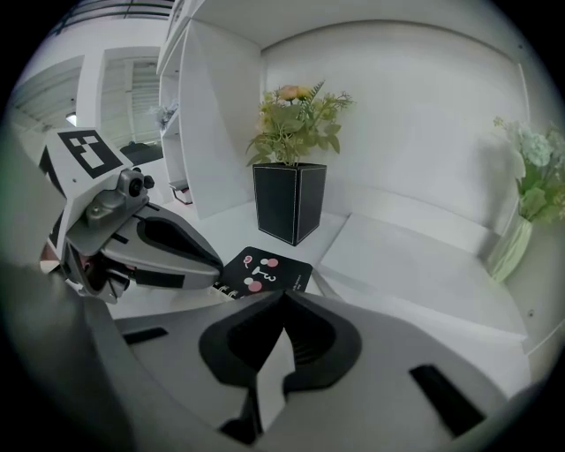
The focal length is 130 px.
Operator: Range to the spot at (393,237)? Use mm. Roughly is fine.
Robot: 207 millimeters
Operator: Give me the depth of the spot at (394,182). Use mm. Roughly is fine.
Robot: 232 millimeters
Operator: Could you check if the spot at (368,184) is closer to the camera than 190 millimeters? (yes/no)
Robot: No
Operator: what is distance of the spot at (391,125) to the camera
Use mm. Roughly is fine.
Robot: 189 millimeters
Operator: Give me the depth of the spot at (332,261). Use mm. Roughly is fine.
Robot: 160 millimeters
